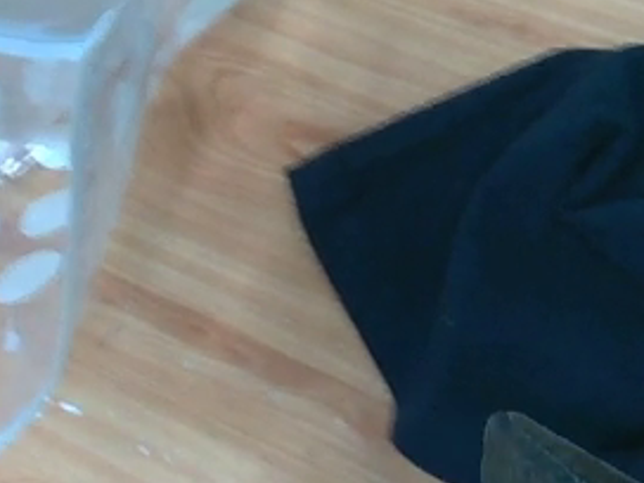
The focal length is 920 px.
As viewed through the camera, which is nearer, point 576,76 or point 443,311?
point 443,311

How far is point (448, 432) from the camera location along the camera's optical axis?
1.084ft

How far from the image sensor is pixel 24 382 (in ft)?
1.276

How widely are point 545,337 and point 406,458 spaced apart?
76mm

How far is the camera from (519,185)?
0.348 m

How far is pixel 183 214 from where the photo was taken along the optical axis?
40.3 cm

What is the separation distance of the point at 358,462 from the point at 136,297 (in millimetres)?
119

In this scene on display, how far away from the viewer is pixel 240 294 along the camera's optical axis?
390mm

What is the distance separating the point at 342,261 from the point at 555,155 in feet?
0.309

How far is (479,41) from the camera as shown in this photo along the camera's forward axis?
0.411 m

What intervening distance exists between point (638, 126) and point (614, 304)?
0.213ft

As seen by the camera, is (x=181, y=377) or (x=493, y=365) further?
(x=181, y=377)

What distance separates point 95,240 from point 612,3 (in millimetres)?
242

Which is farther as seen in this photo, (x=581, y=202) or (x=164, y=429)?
(x=164, y=429)

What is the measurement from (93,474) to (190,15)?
209mm

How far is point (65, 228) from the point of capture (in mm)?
402

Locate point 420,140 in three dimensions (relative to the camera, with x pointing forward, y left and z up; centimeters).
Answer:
(39.3, -4.0, 4.1)

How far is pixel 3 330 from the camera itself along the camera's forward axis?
0.397m

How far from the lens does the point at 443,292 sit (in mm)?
340

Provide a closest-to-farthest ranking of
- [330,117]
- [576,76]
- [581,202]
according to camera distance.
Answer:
[581,202]
[576,76]
[330,117]

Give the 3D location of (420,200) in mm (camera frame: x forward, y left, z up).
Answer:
(387, -40, 16)

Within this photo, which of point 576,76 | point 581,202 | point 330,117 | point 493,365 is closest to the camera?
point 493,365

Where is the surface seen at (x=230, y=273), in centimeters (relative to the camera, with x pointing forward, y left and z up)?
(39.4, 3.9, -1.4)
